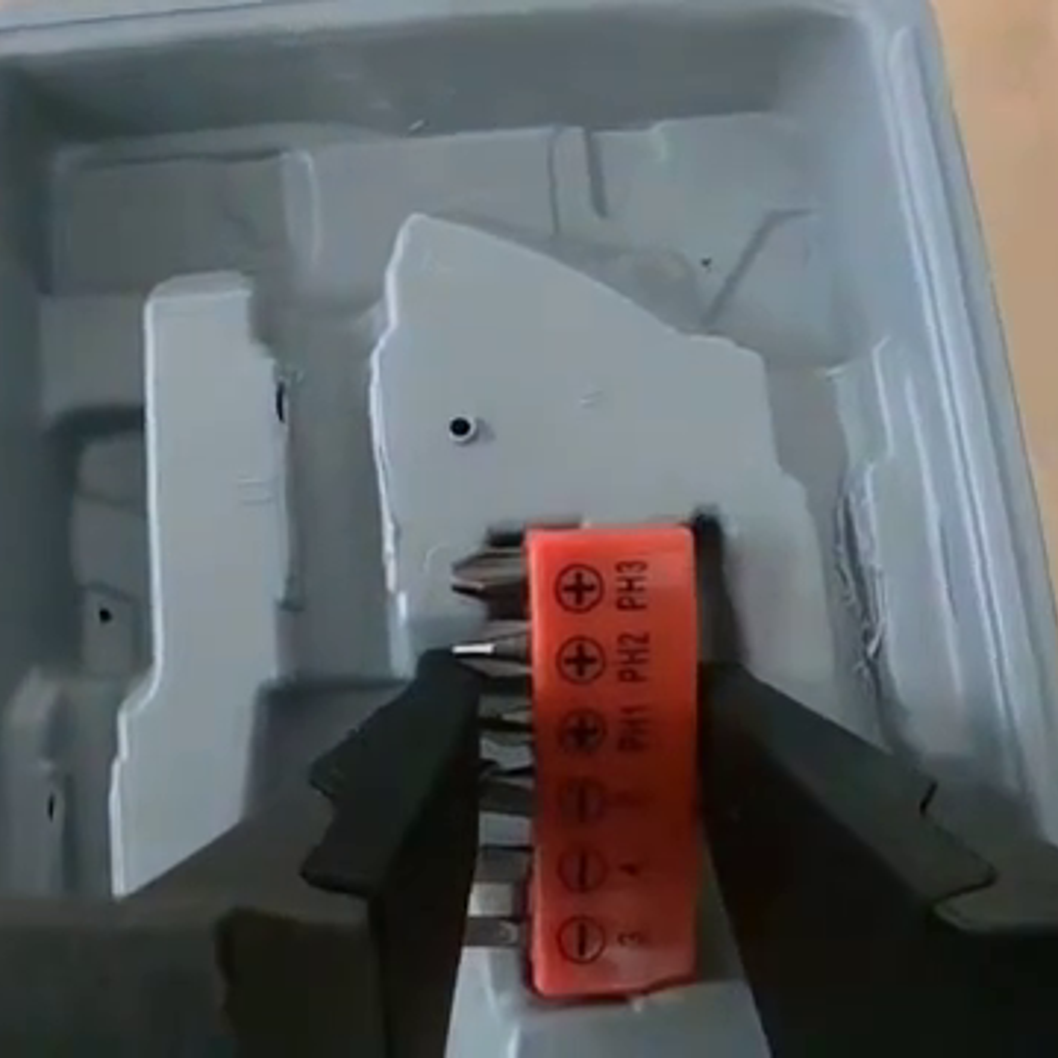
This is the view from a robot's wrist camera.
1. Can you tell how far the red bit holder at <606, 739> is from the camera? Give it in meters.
0.091 m.
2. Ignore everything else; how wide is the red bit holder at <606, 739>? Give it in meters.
That'd be about 0.015 m.
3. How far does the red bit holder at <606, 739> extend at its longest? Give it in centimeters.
Around 4.5 cm long.
